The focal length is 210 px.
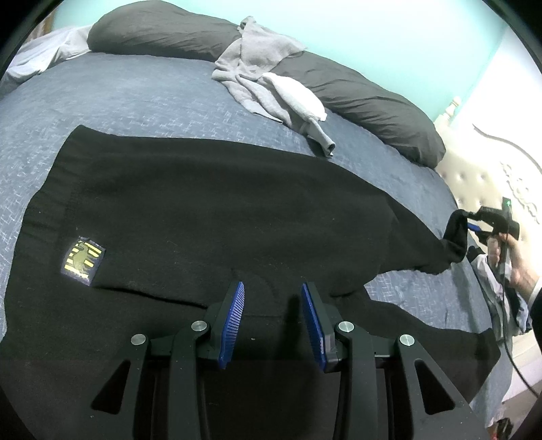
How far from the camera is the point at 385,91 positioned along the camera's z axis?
0.72 metres

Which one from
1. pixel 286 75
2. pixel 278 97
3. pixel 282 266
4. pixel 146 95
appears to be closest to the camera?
pixel 282 266

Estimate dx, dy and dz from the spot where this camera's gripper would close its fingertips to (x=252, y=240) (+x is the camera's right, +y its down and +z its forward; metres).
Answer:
(-0.016, -0.025, 0.039)

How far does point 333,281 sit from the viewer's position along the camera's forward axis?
178 mm

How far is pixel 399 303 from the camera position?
0.745ft

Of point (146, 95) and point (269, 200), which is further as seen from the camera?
point (146, 95)

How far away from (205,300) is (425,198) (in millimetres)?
774

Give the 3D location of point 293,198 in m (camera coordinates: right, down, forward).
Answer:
(0.022, -0.031, 0.209)

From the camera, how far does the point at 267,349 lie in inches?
4.69

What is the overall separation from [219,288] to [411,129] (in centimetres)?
101.8

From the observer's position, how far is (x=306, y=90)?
1.733 feet

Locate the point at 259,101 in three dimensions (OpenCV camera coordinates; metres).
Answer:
(-0.029, -0.285, 0.402)

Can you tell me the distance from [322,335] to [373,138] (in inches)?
34.53

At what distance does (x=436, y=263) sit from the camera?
30.0 cm

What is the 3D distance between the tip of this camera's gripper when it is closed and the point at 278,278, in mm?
29

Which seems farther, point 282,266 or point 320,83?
point 320,83

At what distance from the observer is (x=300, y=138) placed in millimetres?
387

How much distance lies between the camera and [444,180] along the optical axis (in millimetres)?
863

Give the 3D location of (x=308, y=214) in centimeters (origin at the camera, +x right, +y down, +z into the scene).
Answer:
(3.7, -1.5, 20.8)

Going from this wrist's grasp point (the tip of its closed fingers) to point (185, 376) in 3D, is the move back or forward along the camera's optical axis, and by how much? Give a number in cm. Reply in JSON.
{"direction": "back", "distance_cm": 8.2}

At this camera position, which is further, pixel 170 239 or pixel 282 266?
pixel 282 266

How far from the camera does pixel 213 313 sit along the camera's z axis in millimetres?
88

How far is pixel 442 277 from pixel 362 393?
1.510 ft

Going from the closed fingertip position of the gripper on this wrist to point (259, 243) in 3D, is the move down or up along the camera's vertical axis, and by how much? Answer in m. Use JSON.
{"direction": "up", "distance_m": 0.023}

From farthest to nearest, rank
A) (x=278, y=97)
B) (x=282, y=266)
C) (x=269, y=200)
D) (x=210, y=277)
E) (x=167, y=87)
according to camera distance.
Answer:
(x=278, y=97)
(x=167, y=87)
(x=269, y=200)
(x=282, y=266)
(x=210, y=277)

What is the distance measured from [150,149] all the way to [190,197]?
0.253 feet

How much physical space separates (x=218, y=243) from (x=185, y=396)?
123 millimetres
